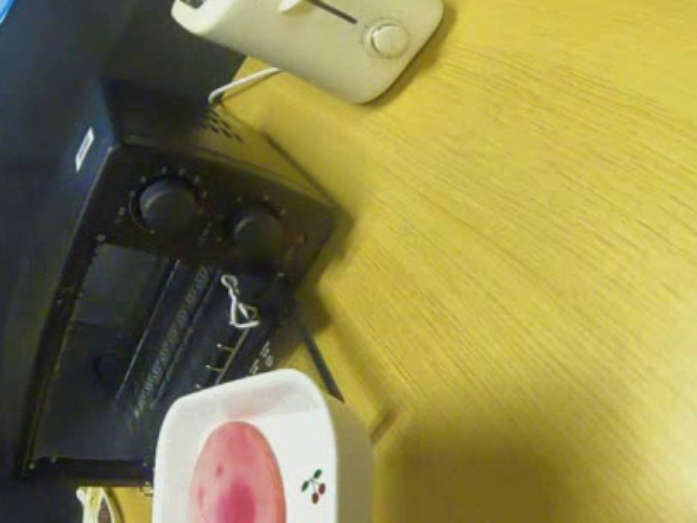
- camera-to-spot at pixel <16, 267> minus camera-to-spot at pixel <409, 239>? Answer in a sentence.
- The spot at pixel <16, 267> sits 0.342 metres further back.
- closer one? the white toaster at <306, 9> / the spot at pixel <663, 236>
Answer in a sentence.
- The spot at pixel <663, 236> is nearer the lens.
- Give me the range from the camera to the spot at pixel <692, 364>. Tell me briefly.
- Approximately 0.196 metres.
